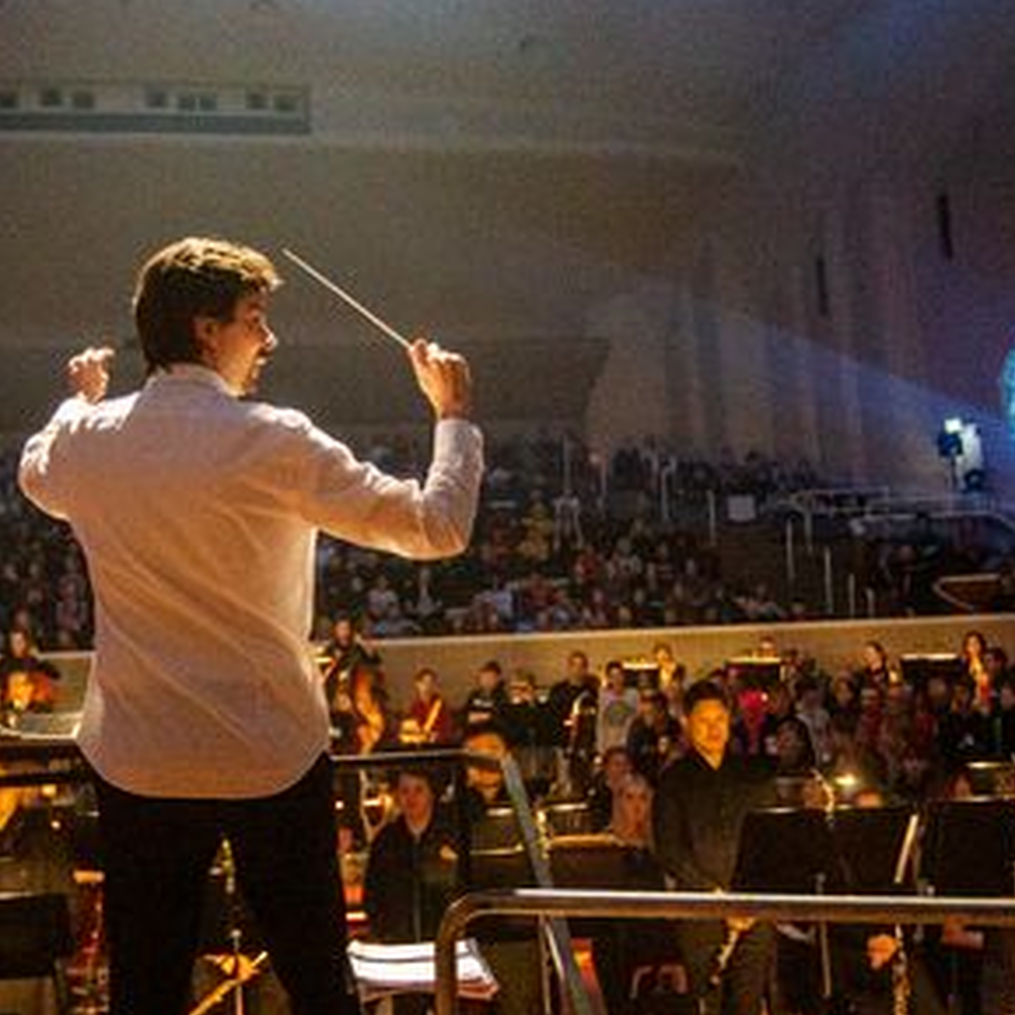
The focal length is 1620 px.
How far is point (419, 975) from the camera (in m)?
3.299
